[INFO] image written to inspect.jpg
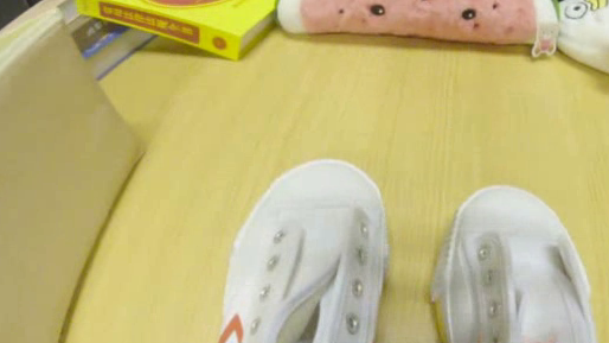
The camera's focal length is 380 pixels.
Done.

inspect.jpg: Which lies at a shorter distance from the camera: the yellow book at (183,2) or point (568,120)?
Point (568,120).

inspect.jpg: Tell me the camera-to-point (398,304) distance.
21.2 cm.

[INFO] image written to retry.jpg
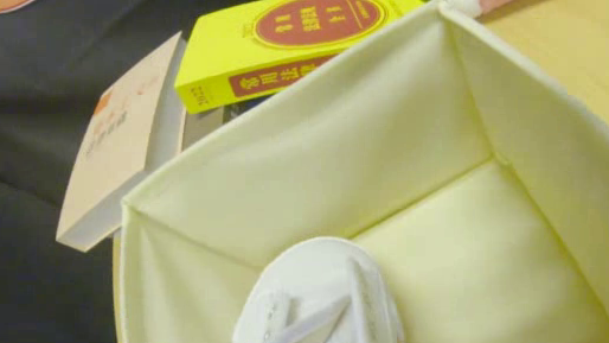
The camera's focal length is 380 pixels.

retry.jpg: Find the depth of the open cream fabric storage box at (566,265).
19.5 cm.

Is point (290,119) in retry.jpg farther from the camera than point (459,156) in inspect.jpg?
Nope.

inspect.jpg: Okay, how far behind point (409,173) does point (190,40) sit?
12.0 cm.

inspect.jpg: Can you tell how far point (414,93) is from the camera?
33.6 cm.

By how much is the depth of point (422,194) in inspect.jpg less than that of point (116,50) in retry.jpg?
32.7 cm.

